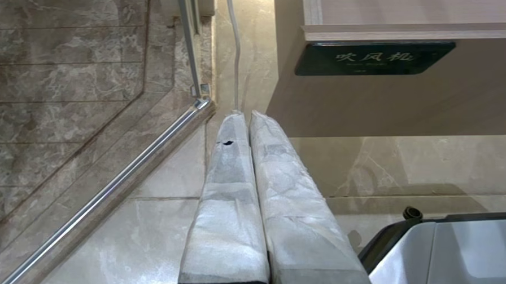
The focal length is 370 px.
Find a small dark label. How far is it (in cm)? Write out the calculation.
Location: (331, 58)
Edges: (300, 59), (440, 58)
Size in the image = sqrt((440 - 300)**2 + (59 - 58)**2) = 140 px
True size ~ 9.9 cm
Distance = focal length * true size / size in the image = 370 * 9.9 / 140 = 26.2 cm
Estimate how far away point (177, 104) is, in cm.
63.8
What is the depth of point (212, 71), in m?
0.654
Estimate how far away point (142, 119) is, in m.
0.639
